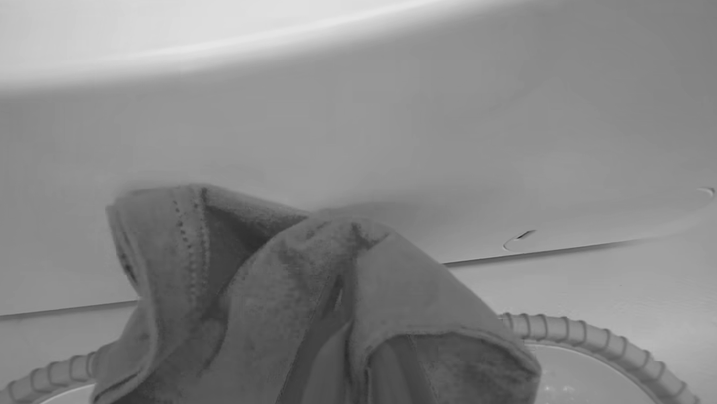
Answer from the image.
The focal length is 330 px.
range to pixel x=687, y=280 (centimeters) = 30.7
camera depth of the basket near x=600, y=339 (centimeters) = 11.0
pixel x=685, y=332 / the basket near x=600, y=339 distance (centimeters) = 29.3
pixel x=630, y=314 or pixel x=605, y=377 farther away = pixel x=630, y=314
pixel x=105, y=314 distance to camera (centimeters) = 23.8
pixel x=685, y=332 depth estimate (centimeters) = 28.7
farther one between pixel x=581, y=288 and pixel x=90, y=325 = pixel x=581, y=288
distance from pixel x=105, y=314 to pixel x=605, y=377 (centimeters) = 31.6
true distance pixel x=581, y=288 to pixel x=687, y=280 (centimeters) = 12.8
